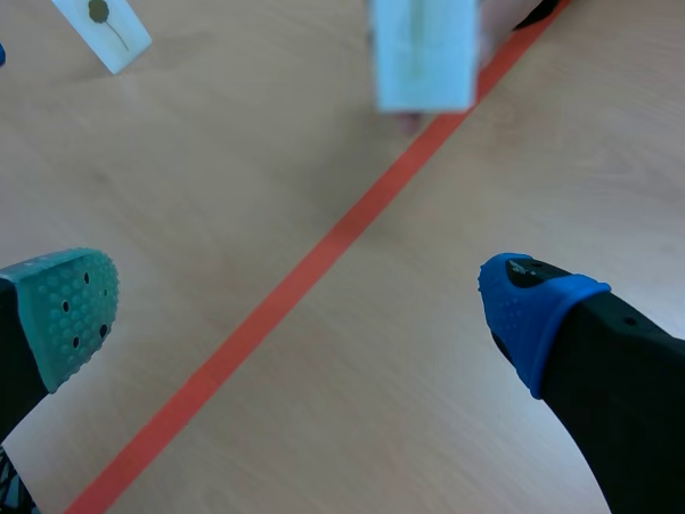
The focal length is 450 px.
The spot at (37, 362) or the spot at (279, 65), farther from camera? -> the spot at (279, 65)
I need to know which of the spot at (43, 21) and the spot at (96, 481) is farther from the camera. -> the spot at (43, 21)
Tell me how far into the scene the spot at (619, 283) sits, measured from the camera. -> 273 mm
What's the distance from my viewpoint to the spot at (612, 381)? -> 73 mm
